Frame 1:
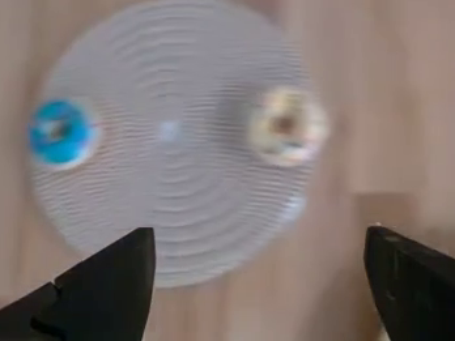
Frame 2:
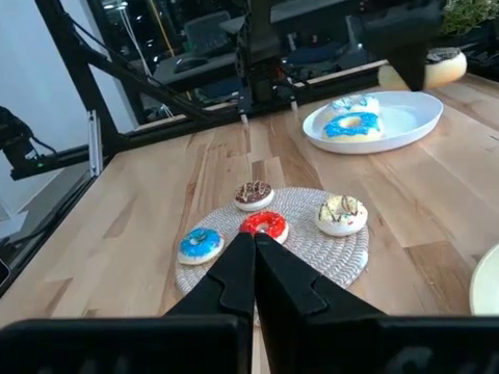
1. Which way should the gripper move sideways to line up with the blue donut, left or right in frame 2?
Right
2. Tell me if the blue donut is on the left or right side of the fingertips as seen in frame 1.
Left
